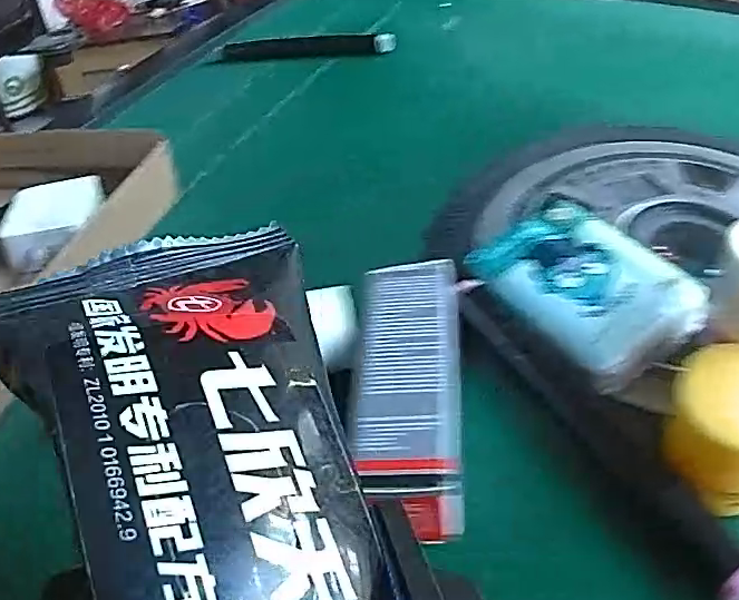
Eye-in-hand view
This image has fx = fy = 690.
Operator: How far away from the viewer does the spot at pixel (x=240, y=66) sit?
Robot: About 0.525 metres
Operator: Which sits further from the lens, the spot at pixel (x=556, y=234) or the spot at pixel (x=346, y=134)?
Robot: The spot at pixel (x=346, y=134)
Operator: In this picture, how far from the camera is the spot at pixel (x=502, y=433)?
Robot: About 0.213 metres
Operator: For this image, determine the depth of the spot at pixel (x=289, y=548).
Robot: About 0.095 metres
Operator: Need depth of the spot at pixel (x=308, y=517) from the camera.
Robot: About 0.099 metres
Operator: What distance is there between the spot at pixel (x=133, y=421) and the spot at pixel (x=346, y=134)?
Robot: About 0.316 metres
